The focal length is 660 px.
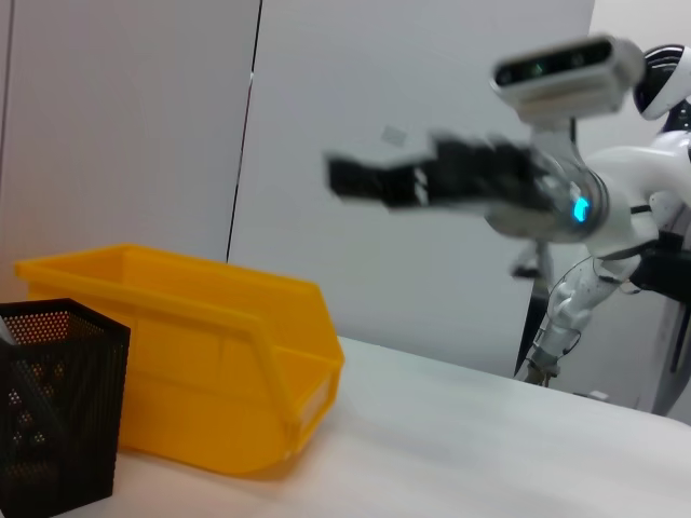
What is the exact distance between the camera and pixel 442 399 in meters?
0.678

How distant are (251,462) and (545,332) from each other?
1.605 metres

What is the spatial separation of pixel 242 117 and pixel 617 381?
1949 mm

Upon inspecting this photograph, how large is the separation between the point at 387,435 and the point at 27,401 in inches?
12.16

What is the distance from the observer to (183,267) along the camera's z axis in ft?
1.878

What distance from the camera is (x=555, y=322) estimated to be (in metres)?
1.884

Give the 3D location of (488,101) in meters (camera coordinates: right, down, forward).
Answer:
(0.182, -0.193, 0.799)

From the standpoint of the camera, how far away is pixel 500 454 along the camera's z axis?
0.570m

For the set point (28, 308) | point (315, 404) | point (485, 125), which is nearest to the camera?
point (28, 308)

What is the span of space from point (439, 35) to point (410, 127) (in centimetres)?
11.3

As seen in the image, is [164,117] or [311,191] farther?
[311,191]

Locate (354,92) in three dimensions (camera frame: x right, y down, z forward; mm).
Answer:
(21, -213, 827)

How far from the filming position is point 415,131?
32.32 inches

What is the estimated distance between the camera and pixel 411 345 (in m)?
0.866

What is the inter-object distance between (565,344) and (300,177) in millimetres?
1288

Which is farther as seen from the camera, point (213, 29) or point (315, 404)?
point (213, 29)

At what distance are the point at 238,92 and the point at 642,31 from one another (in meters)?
1.857

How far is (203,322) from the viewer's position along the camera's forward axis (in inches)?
17.17

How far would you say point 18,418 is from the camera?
0.353 meters

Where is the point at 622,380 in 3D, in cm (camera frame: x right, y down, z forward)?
(99.6, 41.7, 233.0)

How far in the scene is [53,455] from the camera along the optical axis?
37.4 centimetres

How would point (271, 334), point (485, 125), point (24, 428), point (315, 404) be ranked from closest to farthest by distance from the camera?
point (24, 428) → point (315, 404) → point (271, 334) → point (485, 125)
